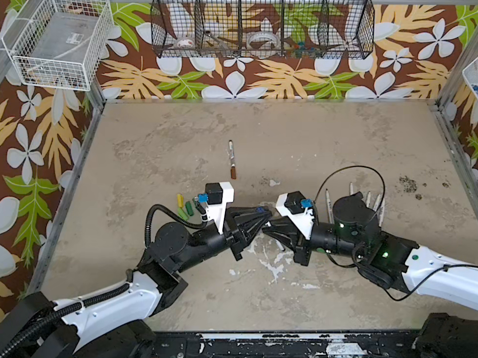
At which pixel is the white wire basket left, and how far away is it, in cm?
(60, 41), 86.9 cm
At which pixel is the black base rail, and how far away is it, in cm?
(347, 354), 76.6 cm
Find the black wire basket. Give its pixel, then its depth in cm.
(241, 17), 98.3 cm
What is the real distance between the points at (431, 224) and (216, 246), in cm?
61.0
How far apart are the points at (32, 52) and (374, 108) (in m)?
1.004
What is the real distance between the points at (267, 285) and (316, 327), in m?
0.139
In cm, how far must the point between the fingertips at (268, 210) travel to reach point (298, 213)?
9.4
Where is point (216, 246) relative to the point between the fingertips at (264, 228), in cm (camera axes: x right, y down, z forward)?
-9.0, 1.6, -7.0
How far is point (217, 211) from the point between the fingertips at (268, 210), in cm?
11.5
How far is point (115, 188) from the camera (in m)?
1.020
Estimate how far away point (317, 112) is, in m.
1.209
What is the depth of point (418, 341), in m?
0.671
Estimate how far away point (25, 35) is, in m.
0.809
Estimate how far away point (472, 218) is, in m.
0.964
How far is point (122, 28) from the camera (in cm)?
104.1
